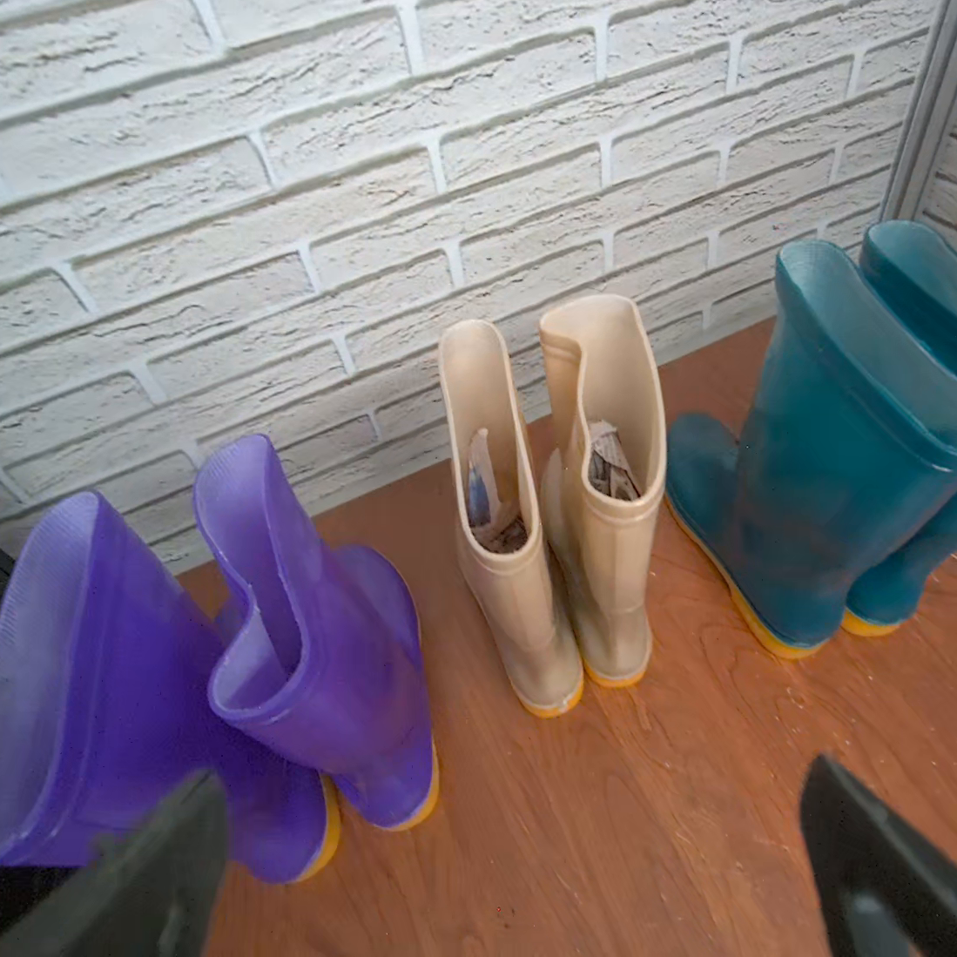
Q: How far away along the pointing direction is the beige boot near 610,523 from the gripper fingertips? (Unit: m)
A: Roughly 0.18 m.
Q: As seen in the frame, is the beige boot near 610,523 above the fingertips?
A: Yes.
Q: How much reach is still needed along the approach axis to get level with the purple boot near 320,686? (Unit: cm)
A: Roughly 12 cm.
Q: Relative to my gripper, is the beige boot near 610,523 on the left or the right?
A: Right.
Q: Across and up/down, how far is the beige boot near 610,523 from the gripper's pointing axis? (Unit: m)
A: 0.04 m right and 0.07 m down.
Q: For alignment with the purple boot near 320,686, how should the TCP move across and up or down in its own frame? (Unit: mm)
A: 85 mm left and 109 mm down.
